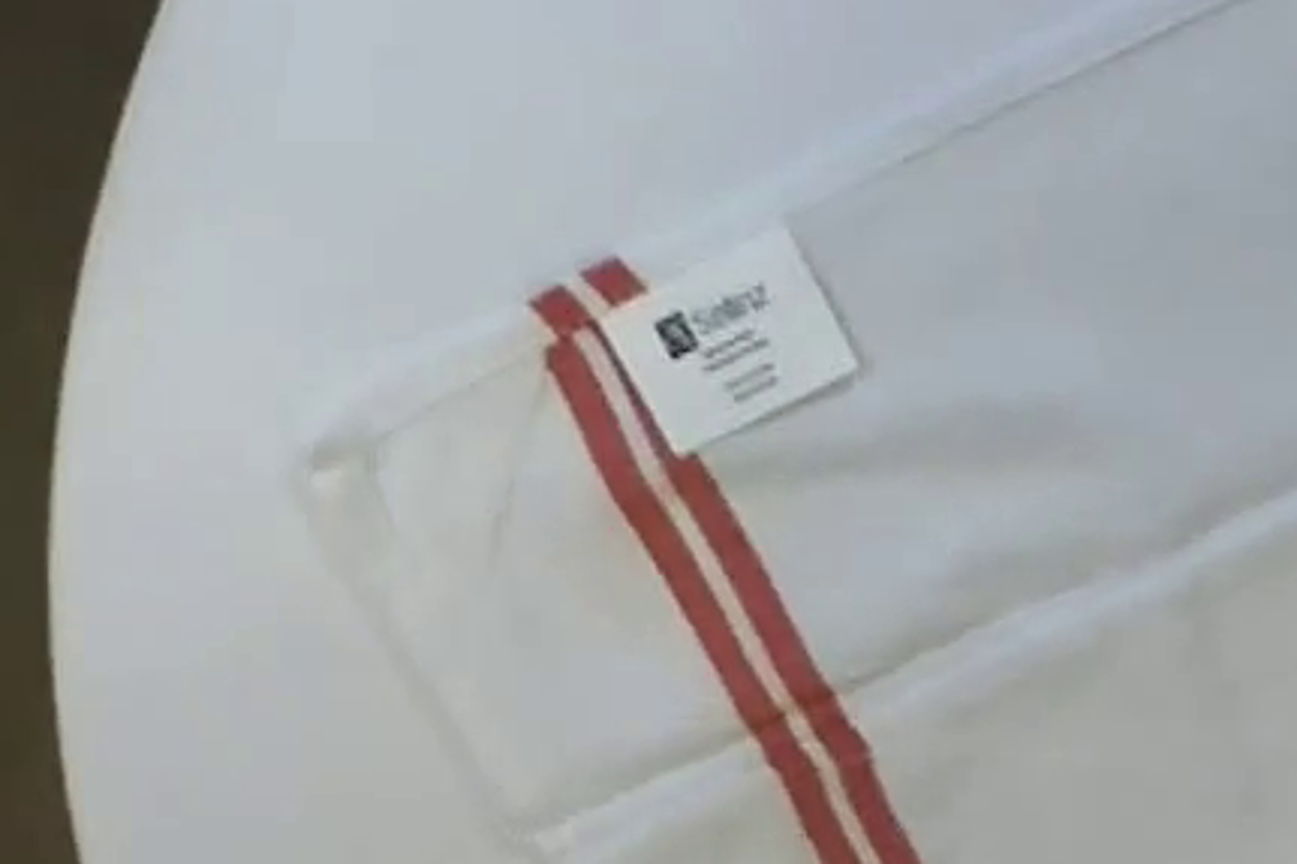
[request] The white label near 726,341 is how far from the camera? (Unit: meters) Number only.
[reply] 0.542
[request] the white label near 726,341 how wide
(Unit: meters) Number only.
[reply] 0.051
